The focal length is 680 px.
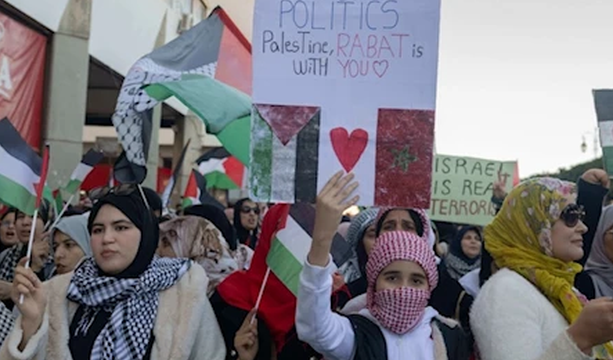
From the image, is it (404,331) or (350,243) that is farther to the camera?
(350,243)

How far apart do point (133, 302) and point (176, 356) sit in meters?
0.27

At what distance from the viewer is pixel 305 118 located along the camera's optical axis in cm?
256

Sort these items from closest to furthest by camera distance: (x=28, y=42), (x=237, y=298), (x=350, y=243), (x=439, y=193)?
(x=237, y=298), (x=350, y=243), (x=439, y=193), (x=28, y=42)

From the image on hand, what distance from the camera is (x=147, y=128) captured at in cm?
443

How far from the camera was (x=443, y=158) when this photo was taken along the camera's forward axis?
6.52 m

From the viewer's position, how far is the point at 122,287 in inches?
105

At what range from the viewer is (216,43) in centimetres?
466

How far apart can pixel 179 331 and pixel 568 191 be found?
5.32 ft

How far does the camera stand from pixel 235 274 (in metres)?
3.14

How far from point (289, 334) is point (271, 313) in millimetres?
116

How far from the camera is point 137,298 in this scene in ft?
8.84

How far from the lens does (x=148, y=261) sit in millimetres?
2807

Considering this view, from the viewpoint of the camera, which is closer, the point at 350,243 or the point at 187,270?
the point at 187,270

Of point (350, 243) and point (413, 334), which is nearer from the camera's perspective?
point (413, 334)

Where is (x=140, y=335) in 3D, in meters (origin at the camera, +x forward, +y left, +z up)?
(2.63, 0.64, -0.60)

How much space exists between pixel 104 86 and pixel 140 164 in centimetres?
1376

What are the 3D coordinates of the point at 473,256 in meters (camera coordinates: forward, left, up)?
(5.79, -1.44, -0.66)

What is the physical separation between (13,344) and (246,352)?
0.89 metres

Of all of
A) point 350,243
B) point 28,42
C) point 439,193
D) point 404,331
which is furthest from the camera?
point 28,42

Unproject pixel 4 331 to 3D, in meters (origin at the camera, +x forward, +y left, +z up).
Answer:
(2.84, 1.25, -0.63)

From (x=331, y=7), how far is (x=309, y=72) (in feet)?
0.93

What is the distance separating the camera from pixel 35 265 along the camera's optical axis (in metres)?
4.24
